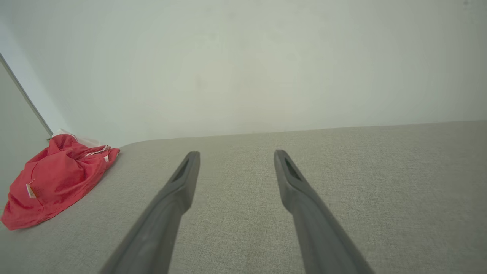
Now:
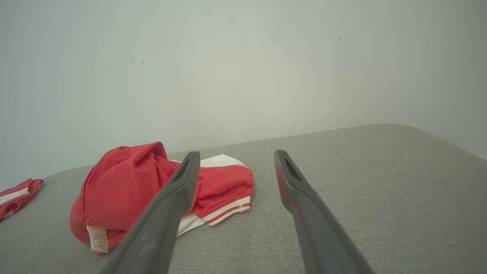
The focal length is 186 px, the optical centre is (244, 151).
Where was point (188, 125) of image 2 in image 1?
[254, 106]
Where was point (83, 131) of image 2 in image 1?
[154, 106]
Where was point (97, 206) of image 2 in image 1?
hidden
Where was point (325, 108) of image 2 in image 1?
[428, 93]
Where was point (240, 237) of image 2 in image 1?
hidden
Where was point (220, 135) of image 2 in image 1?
[287, 119]
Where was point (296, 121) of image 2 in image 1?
[386, 108]
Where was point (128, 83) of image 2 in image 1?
[197, 58]
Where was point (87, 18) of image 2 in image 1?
out of view
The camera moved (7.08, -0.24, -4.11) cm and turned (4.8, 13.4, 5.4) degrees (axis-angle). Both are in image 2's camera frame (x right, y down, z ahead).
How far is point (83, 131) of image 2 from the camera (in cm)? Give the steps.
Match in image 1: (154, 106)
Lens distortion: small
With the camera's turn undone = (154, 106) rotated by (-4.8, -13.4, -5.4) degrees = (90, 128)
Shift in x = 90 − 83 = 7 px, too small to triangulate
Depth by eye ≈ 66.4 cm
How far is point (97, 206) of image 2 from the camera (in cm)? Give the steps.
Match in image 1: hidden, so can't triangulate
Depth by eye ≈ 21.3 cm
